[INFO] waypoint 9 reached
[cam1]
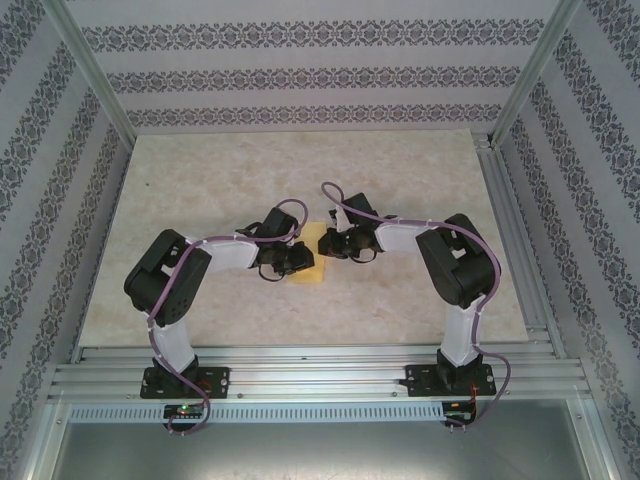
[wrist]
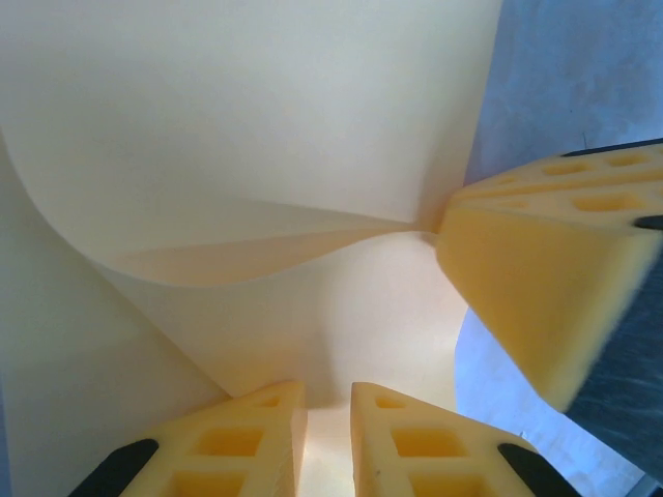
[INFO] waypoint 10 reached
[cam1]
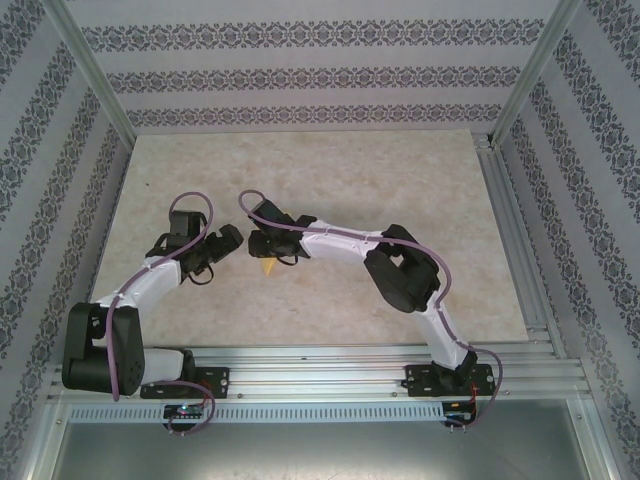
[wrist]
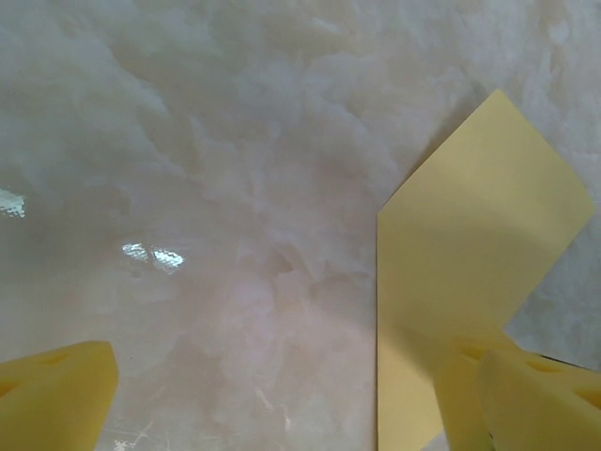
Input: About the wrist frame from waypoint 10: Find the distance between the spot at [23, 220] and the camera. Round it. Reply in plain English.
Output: The spot at [23, 220] lies at roughly 12 cm from the camera.
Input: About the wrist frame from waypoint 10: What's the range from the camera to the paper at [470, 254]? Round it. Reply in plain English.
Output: Seen from the camera, the paper at [470, 254] lies at a depth of 22 cm.
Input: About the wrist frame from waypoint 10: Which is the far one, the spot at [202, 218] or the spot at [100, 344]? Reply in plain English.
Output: Between the spot at [202, 218] and the spot at [100, 344], the more distant from the lens is the spot at [202, 218].
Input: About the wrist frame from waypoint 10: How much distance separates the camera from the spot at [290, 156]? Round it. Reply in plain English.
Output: The camera sees the spot at [290, 156] at a depth of 16 cm.
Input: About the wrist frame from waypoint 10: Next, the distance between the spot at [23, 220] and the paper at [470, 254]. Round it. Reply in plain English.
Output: The paper at [470, 254] lies at a distance from the spot at [23, 220] of about 22 cm.
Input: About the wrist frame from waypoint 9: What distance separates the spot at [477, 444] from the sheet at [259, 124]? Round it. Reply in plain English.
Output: The real-world distance between the spot at [477, 444] and the sheet at [259, 124] is approximately 6 cm.
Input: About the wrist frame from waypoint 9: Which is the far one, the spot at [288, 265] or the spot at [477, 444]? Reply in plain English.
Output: Comparing how far the spot at [288, 265] and the spot at [477, 444] are from the camera, the farther is the spot at [288, 265].
